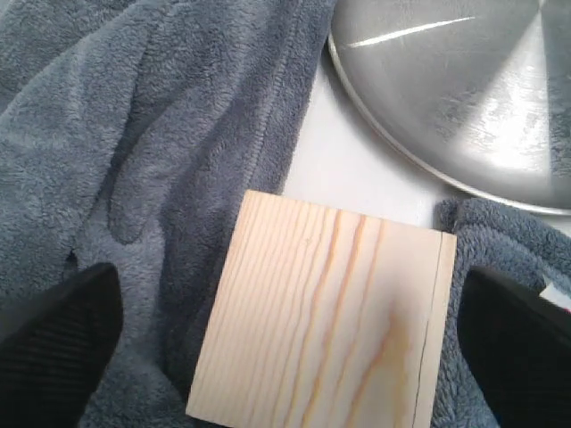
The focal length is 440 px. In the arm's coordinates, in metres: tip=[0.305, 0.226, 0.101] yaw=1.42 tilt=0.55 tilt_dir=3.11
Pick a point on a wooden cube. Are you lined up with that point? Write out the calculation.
Wooden cube: pixel (329, 320)
Spot straight below the gripper: (294, 311)
Gap right in the image ≈ 0.011 m
Gap up in the image ≈ -0.002 m
Image right, in the arm's axes = (cos(yaw), sin(yaw)) = (cos(1.42), sin(1.42)) = (0.150, 0.989)
Image up, in the arm's axes = (-sin(yaw), cos(yaw)) = (-0.989, 0.150)
Move = gap right * image right + gap up * image up = 0.011 * (0.150, 0.989) + (-0.002) * (-0.989, 0.150) = (0.004, 0.011) m
Goal = tip + move = (0.305, 0.226) + (0.004, 0.011) = (0.309, 0.237) m
Length of the move = sqrt(0.004^2 + 0.011^2) = 0.012 m
Lined up (within 0.02 m)? 0.012 < 0.02, so yes
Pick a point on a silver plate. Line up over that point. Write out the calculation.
Silver plate: pixel (455, 90)
Spot straight below the gripper: (294, 311)
Gap right in the image ≈ 0.089 m
Gap up in the image ≈ 0.122 m
Image right, in the arm's axes = (cos(yaw), sin(yaw)) = (cos(1.42), sin(1.42)) = (0.150, 0.989)
Image up, in the arm's axes = (-sin(yaw), cos(yaw)) = (-0.989, 0.150)
Move = gap right * image right + gap up * image up = 0.089 * (0.150, 0.989) + 0.122 * (-0.989, 0.150) = (-0.107, 0.106) m
Goal = tip + move = (0.305, 0.226) + (-0.107, 0.106) = (0.198, 0.332) m
Length of the move = sqrt((-0.107)^2 + 0.106^2) = 0.151 m
Lined up to begin with (within 0.02 m)? 0.151 >= 0.02, so no
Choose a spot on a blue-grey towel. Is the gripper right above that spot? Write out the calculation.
Blue-grey towel: pixel (179, 134)
Spot straight below the gripper: (294, 311)
Gap right in the image ≈ -0.064 m
Gap up in the image ≈ 0.085 m
Image right, in the arm's axes = (cos(yaw), sin(yaw)) = (cos(1.42), sin(1.42)) = (0.150, 0.989)
Image up, in the arm's axes = (-sin(yaw), cos(yaw)) = (-0.989, 0.150)
Move = gap right * image right + gap up * image up = -0.064 * (0.150, 0.989) + 0.085 * (-0.989, 0.150) = (-0.094, -0.051) m
Goal = tip + move = (0.305, 0.226) + (-0.094, -0.051) = (0.211, 0.175) m
Length of the move = sqrt((-0.094)^2 + (-0.051)^2) = 0.107 m
Lined up (within 0.02 m)? 0.107 >= 0.02, so no
